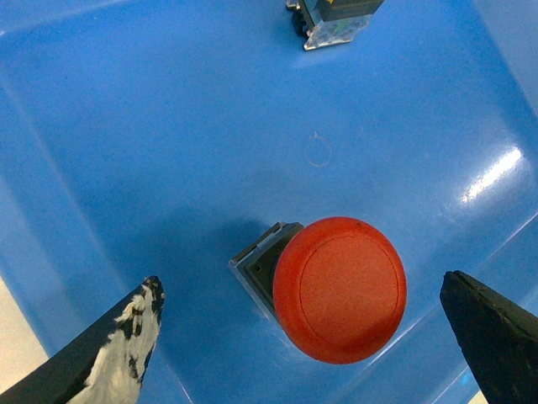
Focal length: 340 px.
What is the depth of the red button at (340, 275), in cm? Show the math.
Actual span ≈ 3.7 cm
Endpoints: (340, 217), (340, 363)
Apparent span = 363 − 217 = 146 px
Distance = focal length × actual span / apparent span = 340 × 3.7 / 146 = 8.6 cm
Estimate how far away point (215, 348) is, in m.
0.15
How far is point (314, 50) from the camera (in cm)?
18.5
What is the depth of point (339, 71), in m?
0.19
